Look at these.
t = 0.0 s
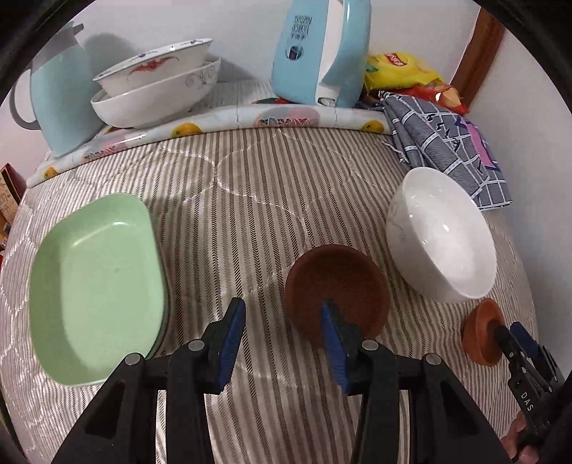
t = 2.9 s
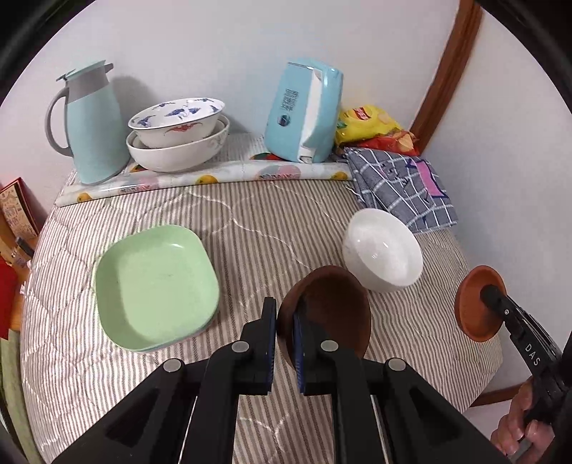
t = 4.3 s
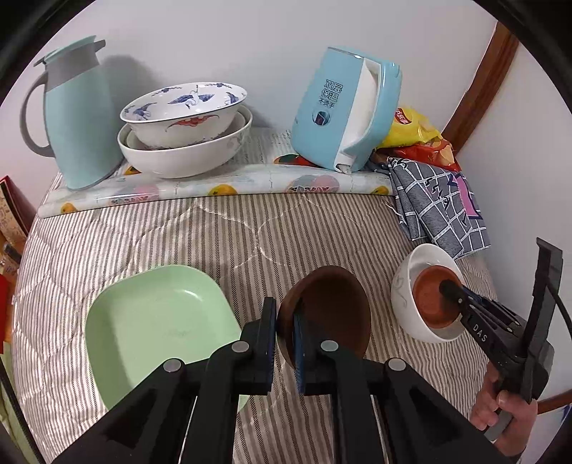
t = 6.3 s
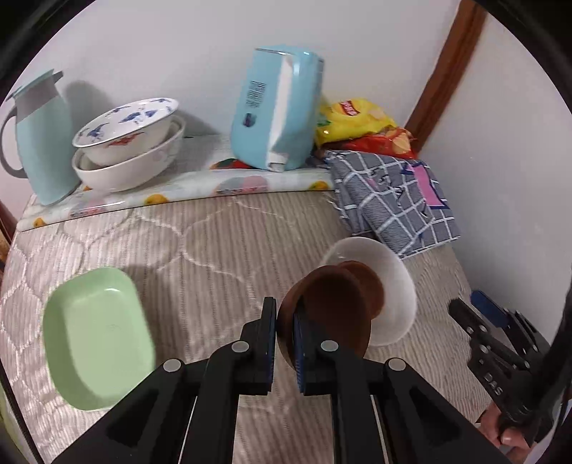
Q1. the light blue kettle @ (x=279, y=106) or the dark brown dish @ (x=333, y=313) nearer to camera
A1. dark brown dish

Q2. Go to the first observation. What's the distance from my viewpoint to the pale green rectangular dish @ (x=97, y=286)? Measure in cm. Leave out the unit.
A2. 13.0

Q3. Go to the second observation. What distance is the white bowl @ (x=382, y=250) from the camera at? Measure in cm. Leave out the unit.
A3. 30.8

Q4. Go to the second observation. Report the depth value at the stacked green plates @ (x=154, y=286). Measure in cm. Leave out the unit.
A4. 22.7

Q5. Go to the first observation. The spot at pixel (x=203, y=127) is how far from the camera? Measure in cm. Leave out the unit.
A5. 21.7

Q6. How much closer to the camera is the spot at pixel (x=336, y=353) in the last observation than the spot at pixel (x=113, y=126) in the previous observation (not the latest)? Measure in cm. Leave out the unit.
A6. 14.8

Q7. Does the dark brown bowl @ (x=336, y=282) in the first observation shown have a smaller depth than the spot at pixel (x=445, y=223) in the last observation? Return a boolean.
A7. True

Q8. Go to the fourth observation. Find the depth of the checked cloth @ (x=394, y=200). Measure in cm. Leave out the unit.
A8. 32.3

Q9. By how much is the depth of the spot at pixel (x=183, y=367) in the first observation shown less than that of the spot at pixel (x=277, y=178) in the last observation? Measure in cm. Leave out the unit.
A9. 24.7

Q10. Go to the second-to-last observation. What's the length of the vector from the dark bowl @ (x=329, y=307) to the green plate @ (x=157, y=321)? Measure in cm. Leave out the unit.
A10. 15.4

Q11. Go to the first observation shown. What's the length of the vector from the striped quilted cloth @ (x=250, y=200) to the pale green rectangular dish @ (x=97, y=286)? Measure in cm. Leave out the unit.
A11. 15.7

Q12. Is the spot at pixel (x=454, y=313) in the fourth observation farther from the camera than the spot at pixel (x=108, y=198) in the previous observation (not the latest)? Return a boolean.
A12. False

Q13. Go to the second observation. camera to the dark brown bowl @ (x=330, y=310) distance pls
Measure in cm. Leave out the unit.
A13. 13.6

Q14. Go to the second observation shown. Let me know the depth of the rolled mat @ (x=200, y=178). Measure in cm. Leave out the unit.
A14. 32.9

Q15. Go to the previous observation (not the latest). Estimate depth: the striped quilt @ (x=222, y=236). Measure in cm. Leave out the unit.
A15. 24.8

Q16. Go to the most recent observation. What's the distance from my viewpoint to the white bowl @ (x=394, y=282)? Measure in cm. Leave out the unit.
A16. 23.5

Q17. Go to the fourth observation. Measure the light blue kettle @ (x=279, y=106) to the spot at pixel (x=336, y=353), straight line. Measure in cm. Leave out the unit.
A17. 29.0

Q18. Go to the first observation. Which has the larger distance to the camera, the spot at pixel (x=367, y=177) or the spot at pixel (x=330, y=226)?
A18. spot at pixel (x=367, y=177)

